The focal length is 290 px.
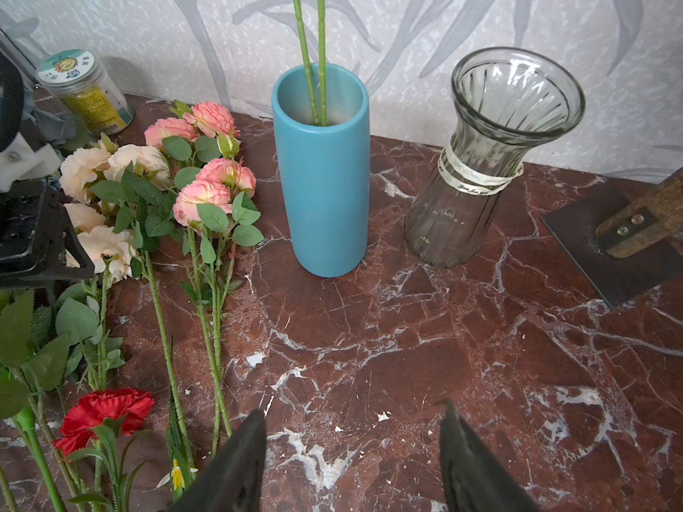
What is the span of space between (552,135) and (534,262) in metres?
0.247

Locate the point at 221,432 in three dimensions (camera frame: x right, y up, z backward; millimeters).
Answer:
(-128, -176, -311)

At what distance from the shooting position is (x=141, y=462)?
30.0cm

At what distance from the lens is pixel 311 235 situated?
0.302 metres

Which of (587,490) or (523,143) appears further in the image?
(587,490)

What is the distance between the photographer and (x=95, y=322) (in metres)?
0.343

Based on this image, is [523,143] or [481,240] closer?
[523,143]

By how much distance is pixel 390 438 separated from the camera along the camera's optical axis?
1.003ft

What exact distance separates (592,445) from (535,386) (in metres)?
0.072

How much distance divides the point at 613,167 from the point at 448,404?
1.556 ft

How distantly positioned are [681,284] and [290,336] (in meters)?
0.532

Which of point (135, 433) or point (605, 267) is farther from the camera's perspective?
point (605, 267)

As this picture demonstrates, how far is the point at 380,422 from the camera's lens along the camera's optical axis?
0.313 meters

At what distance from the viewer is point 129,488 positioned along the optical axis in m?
0.280

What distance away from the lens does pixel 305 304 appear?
1.215 ft

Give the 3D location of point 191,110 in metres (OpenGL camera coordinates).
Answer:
(-0.249, 0.226, -0.490)

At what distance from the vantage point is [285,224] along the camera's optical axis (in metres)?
0.423
